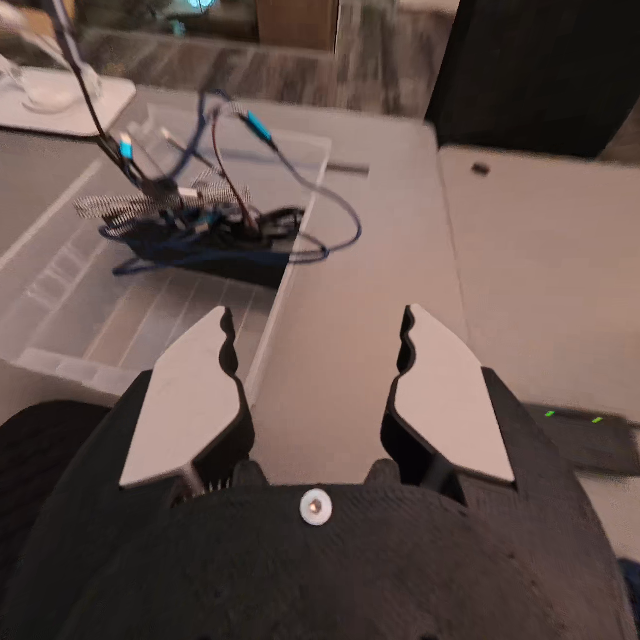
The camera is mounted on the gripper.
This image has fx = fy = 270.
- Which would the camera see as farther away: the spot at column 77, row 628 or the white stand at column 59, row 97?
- The white stand at column 59, row 97.
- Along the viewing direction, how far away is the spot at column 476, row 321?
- 34.7 centimeters.
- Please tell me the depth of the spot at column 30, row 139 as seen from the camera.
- 41.4 centimeters.
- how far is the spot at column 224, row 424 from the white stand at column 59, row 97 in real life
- 68.6 centimeters.
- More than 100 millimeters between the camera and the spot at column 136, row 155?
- Yes.
